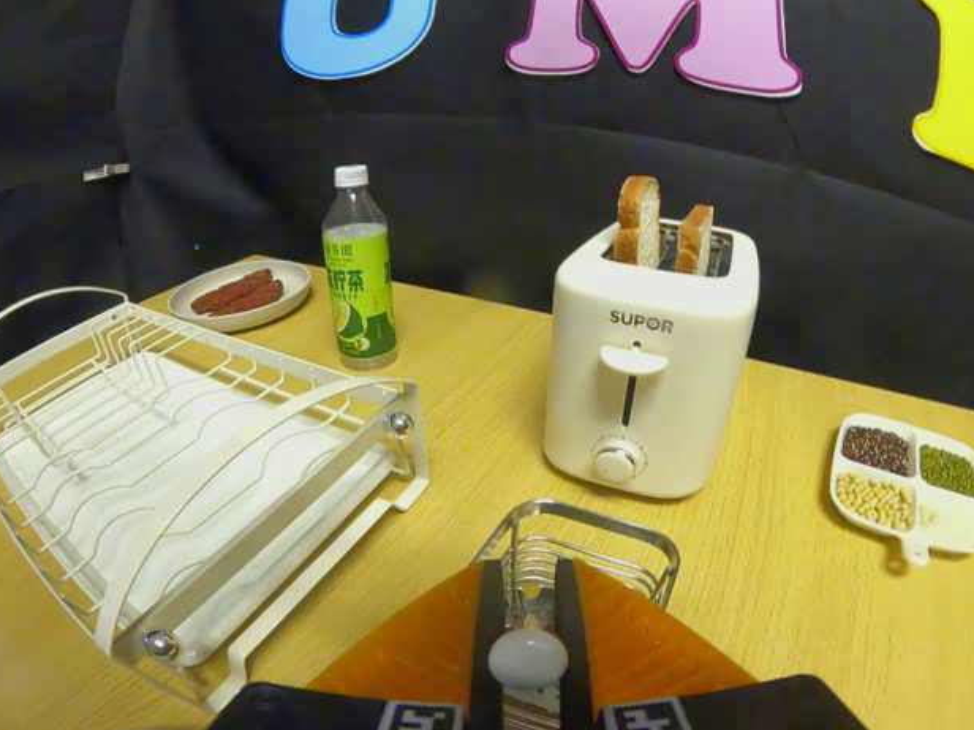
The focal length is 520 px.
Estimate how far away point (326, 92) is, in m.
0.610
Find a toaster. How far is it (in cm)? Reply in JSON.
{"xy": [652, 324], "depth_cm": 27.1}
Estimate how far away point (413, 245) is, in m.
0.696
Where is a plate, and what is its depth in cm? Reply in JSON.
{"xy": [293, 272], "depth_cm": 65.2}
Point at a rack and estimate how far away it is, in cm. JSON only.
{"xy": [181, 451], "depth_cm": 32.2}
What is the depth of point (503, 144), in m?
0.585
